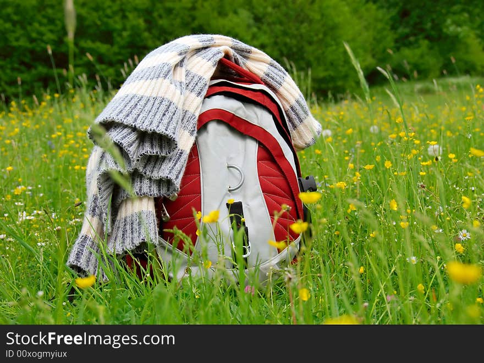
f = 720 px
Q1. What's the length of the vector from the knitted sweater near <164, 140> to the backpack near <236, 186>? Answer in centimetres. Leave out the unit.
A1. 18

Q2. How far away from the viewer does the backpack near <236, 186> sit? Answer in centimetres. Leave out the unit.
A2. 155

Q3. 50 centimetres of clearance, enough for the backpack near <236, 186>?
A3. yep

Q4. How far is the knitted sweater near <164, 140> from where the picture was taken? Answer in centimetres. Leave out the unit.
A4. 153

